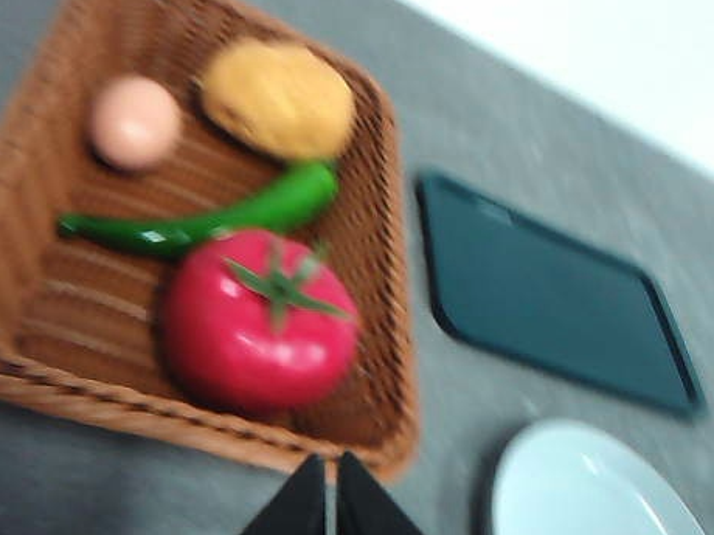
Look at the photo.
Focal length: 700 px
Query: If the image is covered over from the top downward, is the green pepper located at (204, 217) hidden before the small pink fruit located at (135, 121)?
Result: No.
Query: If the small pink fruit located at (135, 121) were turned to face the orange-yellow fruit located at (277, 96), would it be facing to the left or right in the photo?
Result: Right.
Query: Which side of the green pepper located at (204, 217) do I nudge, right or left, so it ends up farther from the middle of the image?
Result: Right.
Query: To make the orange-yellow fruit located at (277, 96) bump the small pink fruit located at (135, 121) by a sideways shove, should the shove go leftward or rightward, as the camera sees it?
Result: Leftward.
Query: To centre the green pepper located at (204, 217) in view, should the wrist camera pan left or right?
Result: Left.
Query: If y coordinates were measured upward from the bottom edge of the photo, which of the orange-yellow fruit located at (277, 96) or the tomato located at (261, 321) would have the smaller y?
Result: The tomato.
